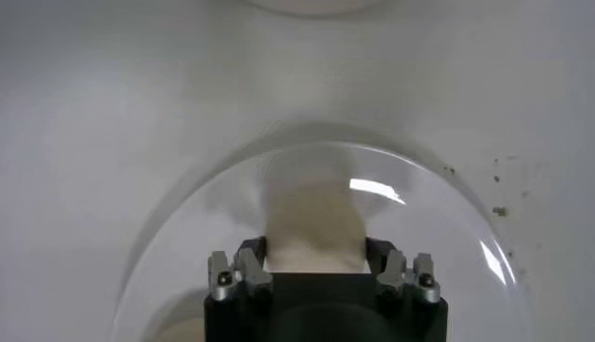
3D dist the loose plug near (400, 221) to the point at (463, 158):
loose plug not found
cream bun pixel:
(314, 228)
the point at (494, 254) camera range:
25.9 centimeters
